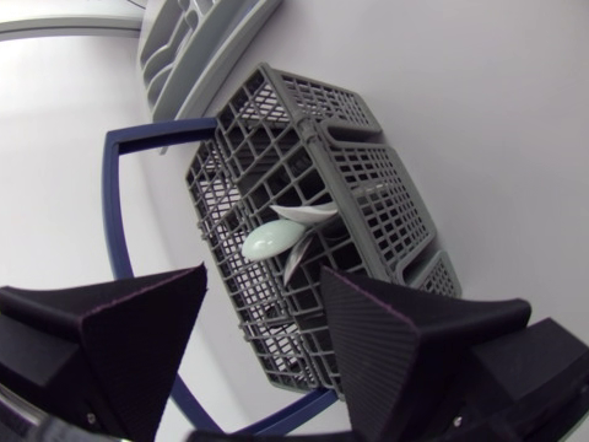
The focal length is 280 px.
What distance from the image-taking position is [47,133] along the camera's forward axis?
0.543m

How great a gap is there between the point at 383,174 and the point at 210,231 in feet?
0.491

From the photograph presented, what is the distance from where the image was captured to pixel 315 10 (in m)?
0.241

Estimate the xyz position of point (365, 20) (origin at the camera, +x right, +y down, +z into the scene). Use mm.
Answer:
(72, -190, 210)

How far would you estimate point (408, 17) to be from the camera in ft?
0.601

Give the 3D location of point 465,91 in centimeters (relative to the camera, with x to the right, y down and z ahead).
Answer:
(13.9, -9.9, 17.3)

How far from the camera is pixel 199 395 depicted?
0.541 m

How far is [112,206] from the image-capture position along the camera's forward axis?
0.125 m

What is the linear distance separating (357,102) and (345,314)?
0.197 m

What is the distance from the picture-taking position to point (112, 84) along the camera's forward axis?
0.764 metres

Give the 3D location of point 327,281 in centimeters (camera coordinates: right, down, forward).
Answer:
(1.3, 2.4, 10.8)

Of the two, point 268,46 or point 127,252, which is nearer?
point 127,252

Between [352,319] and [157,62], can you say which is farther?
[157,62]

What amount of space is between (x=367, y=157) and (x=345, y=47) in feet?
0.440

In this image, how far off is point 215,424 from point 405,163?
0.234 m

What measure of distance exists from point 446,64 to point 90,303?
257 millimetres

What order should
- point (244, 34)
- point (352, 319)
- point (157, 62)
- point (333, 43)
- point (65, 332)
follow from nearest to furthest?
point (65, 332) < point (352, 319) < point (333, 43) < point (244, 34) < point (157, 62)

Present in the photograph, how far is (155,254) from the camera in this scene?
643 millimetres

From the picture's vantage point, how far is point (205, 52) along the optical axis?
36.2 cm

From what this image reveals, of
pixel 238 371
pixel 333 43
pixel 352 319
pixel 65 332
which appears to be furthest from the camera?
pixel 238 371

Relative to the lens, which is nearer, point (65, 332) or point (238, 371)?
point (65, 332)

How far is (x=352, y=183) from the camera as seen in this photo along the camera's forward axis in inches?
6.21

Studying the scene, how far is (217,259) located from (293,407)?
0.138 metres
